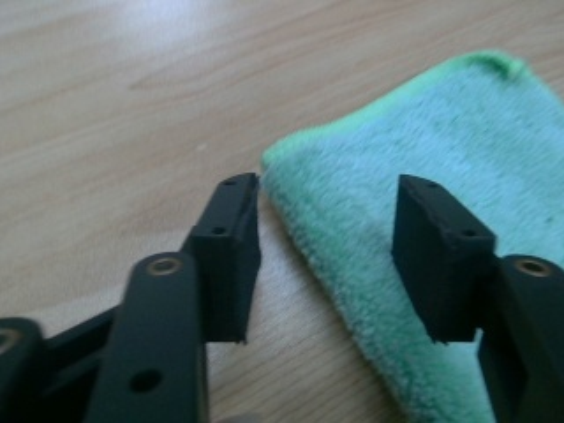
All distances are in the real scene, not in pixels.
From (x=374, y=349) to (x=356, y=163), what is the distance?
5.7 cm

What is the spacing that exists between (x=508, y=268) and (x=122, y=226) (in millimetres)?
110

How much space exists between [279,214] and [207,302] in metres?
0.045

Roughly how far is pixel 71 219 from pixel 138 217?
0.068 feet

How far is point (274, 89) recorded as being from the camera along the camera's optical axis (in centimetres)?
15.2

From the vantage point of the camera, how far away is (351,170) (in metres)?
0.120

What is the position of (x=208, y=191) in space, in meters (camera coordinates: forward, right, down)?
(0.132, -0.025, -0.007)

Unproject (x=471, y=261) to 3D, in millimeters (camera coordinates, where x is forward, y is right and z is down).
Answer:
(72, 37, 10)

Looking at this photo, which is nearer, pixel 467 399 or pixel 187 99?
pixel 467 399

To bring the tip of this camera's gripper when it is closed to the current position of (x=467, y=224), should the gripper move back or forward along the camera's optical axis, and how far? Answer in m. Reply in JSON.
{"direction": "back", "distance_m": 0.031}

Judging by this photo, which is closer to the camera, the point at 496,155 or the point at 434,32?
the point at 496,155

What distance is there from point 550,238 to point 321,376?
0.091m

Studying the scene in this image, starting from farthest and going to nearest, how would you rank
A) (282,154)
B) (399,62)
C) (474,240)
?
(399,62), (282,154), (474,240)

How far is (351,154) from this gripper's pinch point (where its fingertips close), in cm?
2.5

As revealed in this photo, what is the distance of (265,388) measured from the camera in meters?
0.108

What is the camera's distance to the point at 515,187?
13.7 centimetres

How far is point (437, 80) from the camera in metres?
0.152

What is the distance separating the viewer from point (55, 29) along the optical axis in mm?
159

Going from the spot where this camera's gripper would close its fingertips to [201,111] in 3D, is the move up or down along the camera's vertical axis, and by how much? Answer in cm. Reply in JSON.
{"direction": "up", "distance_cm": 3.3}

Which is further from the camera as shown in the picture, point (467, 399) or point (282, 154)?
point (282, 154)

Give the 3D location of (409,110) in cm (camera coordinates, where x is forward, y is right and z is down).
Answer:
(14.3, 4.9, -3.9)

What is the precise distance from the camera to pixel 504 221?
12.2 centimetres

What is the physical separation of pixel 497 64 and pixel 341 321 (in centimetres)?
12.6

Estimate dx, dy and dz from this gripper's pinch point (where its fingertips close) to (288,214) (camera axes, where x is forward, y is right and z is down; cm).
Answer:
(0.5, -0.9, 0.5)

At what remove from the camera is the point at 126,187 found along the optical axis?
0.432ft

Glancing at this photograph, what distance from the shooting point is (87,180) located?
132mm

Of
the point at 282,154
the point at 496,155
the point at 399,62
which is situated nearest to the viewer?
the point at 282,154
